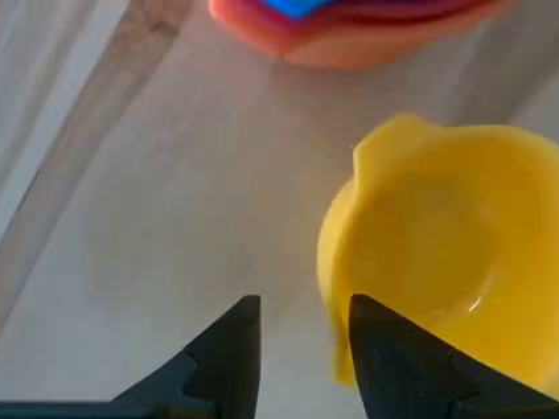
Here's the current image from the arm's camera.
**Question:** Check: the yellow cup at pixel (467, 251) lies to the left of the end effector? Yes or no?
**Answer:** No.

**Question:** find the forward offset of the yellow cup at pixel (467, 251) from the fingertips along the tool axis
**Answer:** Roughly 3.1 centimetres.

